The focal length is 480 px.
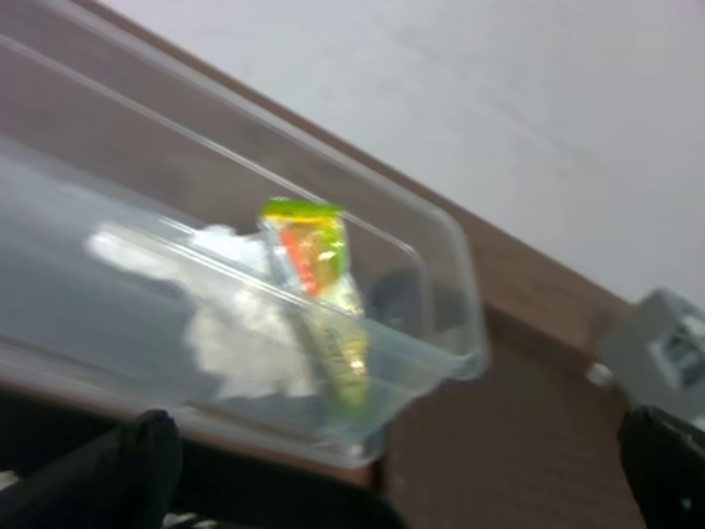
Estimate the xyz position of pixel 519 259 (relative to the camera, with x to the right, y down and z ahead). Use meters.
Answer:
(0.222, -0.007, 0.615)

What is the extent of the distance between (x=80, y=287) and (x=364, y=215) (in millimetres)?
160

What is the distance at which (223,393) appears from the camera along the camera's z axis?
243 mm

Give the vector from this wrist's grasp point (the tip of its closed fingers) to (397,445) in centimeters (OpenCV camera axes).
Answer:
(2.0, 7.7, 19.6)

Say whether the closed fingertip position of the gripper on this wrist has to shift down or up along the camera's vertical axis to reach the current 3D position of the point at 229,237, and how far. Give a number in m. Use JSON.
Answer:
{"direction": "up", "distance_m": 0.050}

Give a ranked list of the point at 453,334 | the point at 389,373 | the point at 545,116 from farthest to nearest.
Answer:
the point at 545,116 → the point at 453,334 → the point at 389,373

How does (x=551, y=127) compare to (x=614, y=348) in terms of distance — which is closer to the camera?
(x=614, y=348)

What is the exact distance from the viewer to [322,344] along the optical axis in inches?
7.98

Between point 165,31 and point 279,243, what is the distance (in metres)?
0.382

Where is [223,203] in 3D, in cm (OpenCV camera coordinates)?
(-7.9, -3.8, 30.5)

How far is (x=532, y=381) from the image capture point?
0.421 metres

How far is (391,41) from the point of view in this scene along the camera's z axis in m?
0.525

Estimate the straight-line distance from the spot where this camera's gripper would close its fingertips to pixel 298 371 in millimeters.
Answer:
134

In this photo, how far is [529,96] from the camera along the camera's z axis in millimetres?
551

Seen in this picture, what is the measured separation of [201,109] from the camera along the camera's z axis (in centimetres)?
27.3

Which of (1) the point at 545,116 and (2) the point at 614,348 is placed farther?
(1) the point at 545,116

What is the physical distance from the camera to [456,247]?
0.948 feet

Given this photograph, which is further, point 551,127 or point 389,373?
point 551,127

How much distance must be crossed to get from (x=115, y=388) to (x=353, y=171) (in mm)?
169

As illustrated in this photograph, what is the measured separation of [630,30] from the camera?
50.4 cm

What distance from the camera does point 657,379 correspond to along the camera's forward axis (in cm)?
45.0

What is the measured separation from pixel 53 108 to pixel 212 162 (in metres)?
0.087

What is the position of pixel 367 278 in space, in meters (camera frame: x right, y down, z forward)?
(0.012, 0.010, 0.339)

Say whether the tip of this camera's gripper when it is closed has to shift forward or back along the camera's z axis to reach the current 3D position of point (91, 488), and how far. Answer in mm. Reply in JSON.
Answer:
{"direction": "back", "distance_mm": 22}

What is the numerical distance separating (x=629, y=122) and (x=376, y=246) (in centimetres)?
44.3

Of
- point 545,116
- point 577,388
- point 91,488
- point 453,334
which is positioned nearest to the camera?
point 91,488

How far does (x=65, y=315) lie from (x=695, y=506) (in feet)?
0.826
